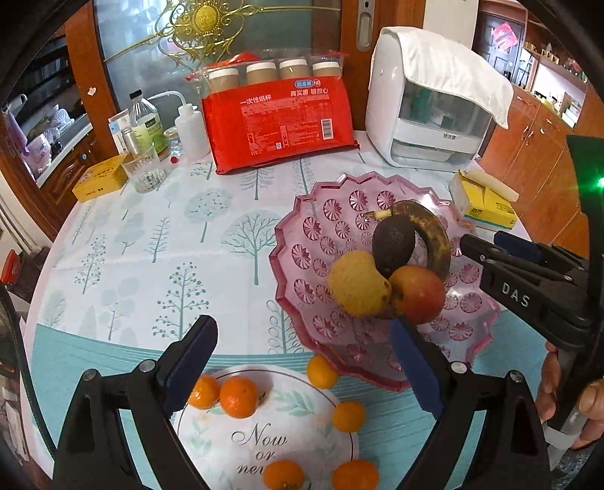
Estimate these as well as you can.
Prompt: hey which is further back, the yellow tissue pack at <487, 204> or the red apple at <419, 298>
Answer in JSON.
Response: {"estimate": "yellow tissue pack"}

Prompt: Tell me the distance from the viewpoint to the yellow pear at <357, 285>. (Unit: inches) Answer in JSON.
Response: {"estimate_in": 8.5}

Prompt: width of the yellow pear at <357, 285> (inches)? Answer in JSON.
Response: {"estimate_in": 2.1}

Prompt: the depth at the white plate at <227, 445> (inches)? Answer in JSON.
Response: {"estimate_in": 7.0}

Prompt: Of the dark avocado at <393, 245> and the white cloth-topped appliance at <427, 109>, which has the smaller depth? Answer in JSON.
Response: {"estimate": "dark avocado"}

Prompt: How far back from the lens is the brown banana at <434, 234> (inches)? Answer in JSON.
Response: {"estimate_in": 10.4}

